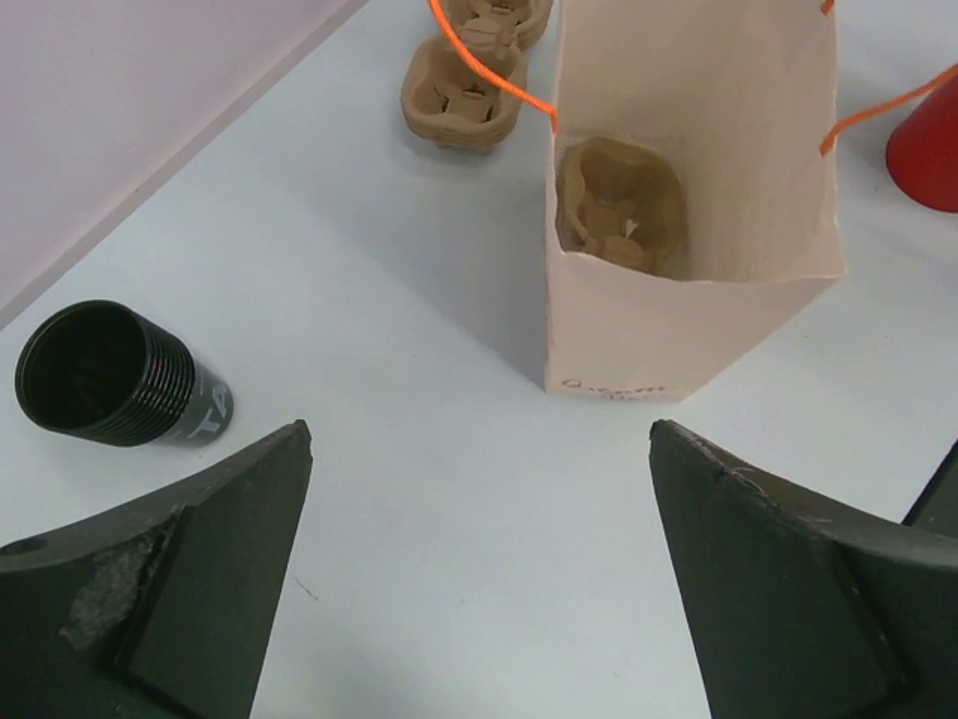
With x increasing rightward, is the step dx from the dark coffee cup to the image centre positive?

Yes

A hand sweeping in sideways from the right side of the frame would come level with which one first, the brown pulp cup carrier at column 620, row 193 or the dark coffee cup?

The brown pulp cup carrier

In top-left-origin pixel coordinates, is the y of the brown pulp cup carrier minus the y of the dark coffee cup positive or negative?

Negative

